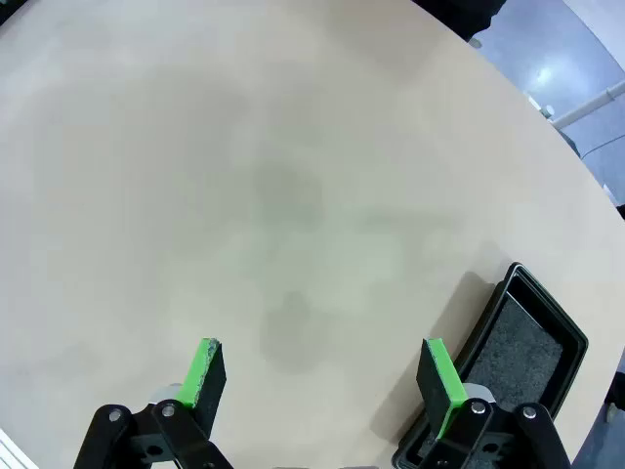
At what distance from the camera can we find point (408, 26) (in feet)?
1.015

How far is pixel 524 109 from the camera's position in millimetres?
322

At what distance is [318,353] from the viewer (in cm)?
24.7

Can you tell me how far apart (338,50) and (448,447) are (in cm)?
31.3

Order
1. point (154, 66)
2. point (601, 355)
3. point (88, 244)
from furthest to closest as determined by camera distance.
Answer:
1. point (601, 355)
2. point (154, 66)
3. point (88, 244)

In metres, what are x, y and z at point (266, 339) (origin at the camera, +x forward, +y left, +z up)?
(0.242, 0.034, -0.069)

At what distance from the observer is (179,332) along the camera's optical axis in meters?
0.233

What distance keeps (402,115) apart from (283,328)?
0.670 ft

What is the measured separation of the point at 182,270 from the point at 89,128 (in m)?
0.147

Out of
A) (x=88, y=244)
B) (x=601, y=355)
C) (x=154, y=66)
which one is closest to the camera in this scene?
(x=88, y=244)

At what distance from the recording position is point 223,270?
9.63 inches

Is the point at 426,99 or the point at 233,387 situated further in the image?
the point at 426,99

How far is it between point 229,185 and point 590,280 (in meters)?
0.385

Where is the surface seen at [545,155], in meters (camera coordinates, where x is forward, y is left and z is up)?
(0.317, -0.253, 0.094)

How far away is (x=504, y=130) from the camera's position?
0.309 m

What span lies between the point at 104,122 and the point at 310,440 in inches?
11.81

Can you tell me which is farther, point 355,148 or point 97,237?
point 355,148

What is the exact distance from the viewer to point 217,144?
0.257 m

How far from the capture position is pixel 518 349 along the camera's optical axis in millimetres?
262

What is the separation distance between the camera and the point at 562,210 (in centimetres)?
31.0

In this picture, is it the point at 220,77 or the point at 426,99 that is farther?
the point at 426,99

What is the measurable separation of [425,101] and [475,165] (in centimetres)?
7.5

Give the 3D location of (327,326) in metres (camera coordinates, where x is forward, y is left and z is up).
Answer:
(0.251, -0.010, -0.061)
